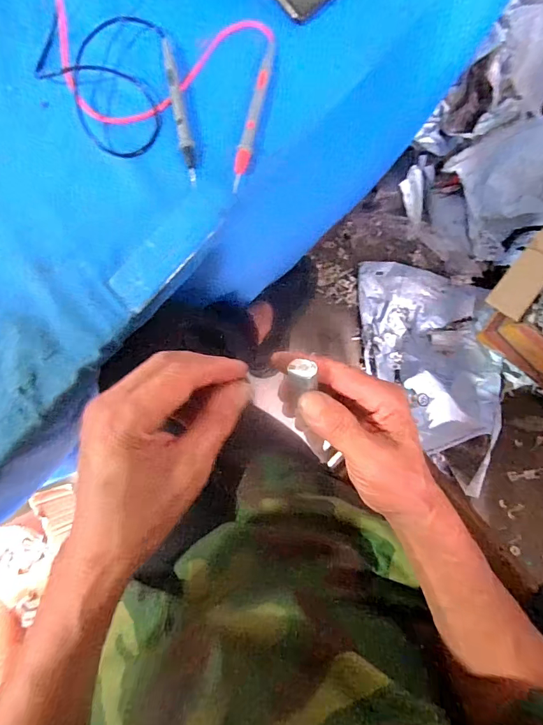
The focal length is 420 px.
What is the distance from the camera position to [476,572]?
28.7cm

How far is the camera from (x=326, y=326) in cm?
100.1

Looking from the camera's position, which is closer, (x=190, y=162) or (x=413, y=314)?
(x=190, y=162)

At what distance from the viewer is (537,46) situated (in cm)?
65.4

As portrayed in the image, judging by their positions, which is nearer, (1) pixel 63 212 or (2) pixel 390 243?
(1) pixel 63 212

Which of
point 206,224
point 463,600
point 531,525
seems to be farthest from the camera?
point 531,525

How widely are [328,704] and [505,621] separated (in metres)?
0.13

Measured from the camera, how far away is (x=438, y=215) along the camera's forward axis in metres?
0.90

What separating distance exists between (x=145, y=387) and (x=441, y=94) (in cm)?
67.5

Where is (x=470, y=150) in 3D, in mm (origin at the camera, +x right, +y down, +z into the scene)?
(389, -416, 811)

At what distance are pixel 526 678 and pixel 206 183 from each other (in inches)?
17.18

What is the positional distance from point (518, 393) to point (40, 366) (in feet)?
3.01

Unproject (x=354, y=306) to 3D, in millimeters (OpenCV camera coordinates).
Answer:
(195, -134, 987)

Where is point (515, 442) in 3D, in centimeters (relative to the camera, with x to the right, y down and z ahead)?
(52.6, 17.2, 91.2)

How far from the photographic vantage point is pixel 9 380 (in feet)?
1.20

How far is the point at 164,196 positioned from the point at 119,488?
26.7 centimetres

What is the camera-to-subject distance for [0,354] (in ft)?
1.22

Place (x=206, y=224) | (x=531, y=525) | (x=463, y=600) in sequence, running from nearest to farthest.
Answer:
(x=463, y=600) → (x=206, y=224) → (x=531, y=525)

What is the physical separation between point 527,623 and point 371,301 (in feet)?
2.47

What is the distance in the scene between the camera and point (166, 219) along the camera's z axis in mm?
372

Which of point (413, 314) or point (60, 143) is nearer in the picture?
point (60, 143)

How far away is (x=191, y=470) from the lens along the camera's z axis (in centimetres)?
24.2

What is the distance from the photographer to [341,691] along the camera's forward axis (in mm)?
281
